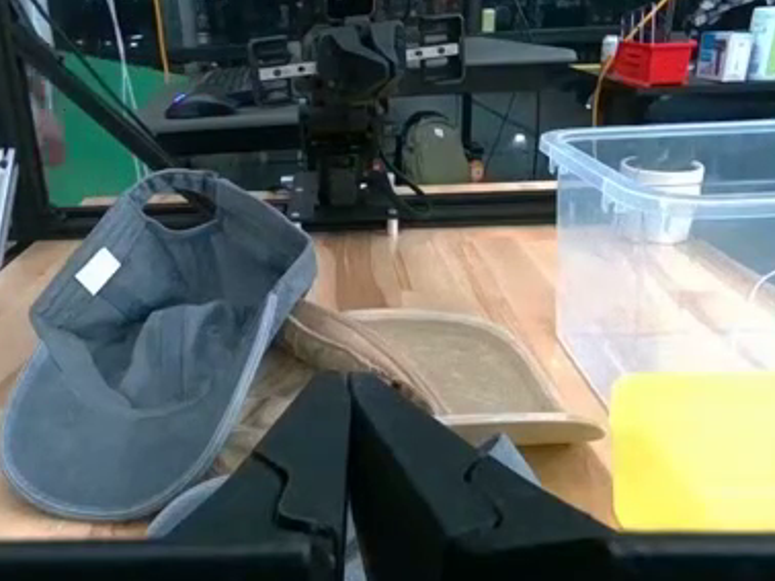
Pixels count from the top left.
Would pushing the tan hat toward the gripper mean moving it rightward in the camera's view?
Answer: no
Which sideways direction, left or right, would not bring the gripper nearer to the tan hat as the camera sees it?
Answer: left
